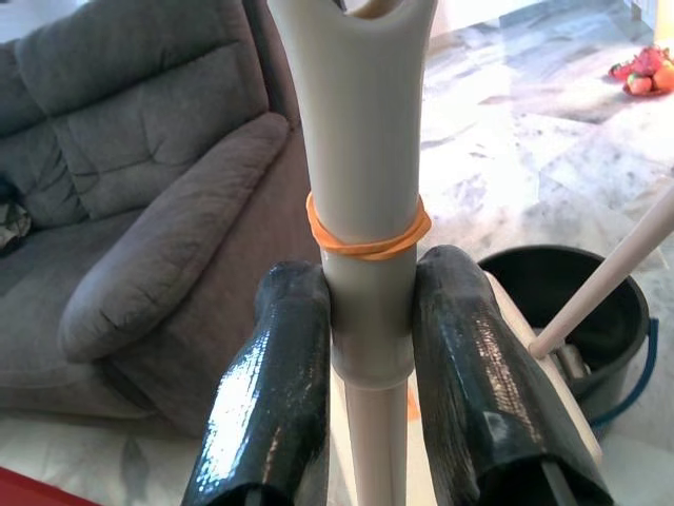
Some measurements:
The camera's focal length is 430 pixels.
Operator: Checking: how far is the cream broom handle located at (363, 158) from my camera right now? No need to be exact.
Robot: Around 3 inches.
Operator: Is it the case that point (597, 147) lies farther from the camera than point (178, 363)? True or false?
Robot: True.
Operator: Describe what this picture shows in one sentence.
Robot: Two shiny black gripper fingers are on either side of a pale pole with an orange band around it, with a grey padded sofa on the left and a dark bucket and some fruit on a marble-look floor to the right.
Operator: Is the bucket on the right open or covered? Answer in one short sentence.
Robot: The bucket is open at the top.
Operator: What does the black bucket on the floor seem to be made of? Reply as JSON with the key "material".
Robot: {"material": "plastic"}
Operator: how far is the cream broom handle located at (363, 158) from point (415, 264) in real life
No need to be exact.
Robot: Around 1 inch.
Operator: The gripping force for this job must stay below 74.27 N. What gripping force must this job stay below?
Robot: 74.27 N
